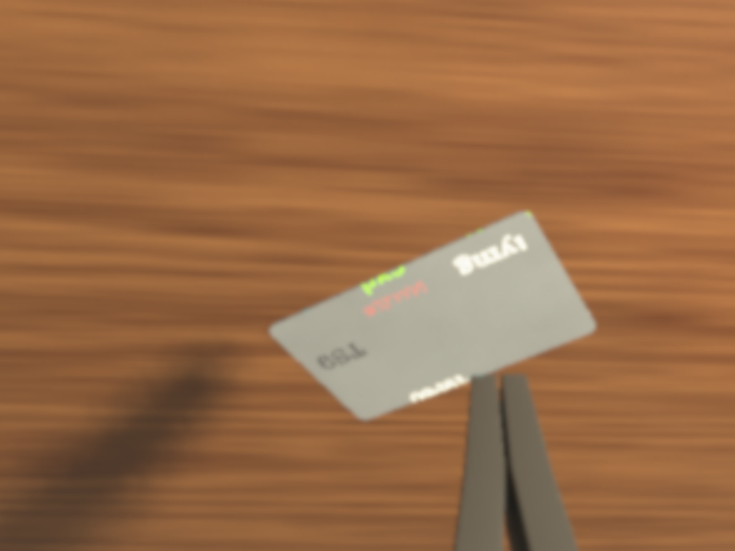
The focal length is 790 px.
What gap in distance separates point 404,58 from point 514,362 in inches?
4.32

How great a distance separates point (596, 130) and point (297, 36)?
7.4 cm

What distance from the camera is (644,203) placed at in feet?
0.676

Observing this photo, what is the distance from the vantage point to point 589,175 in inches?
7.90

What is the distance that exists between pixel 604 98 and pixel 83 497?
0.774ft

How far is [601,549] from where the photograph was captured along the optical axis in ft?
1.091

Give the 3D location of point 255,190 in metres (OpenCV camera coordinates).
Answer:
(-0.028, -0.021, 0.205)

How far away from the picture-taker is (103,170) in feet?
0.662

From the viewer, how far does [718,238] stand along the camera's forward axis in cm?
21.4

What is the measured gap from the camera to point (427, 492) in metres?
0.300

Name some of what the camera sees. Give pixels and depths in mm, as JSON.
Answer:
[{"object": "card", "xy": [439, 320], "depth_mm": 235}]

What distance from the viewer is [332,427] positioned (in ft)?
0.893

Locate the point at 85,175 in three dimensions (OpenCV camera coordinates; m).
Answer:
(-0.069, -0.024, 0.203)

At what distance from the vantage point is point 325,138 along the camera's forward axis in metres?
0.195
